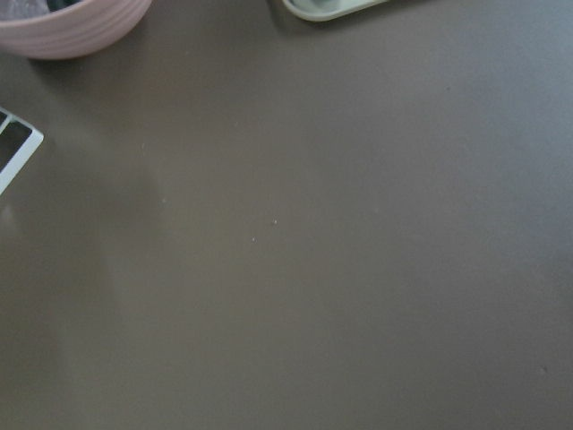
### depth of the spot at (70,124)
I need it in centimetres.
34.8 cm

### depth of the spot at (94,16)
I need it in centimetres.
28.3 cm

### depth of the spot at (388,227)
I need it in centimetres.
33.4 cm

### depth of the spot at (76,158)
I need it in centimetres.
34.1 cm

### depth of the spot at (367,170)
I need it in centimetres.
34.5 cm

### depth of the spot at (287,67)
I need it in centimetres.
36.5 cm

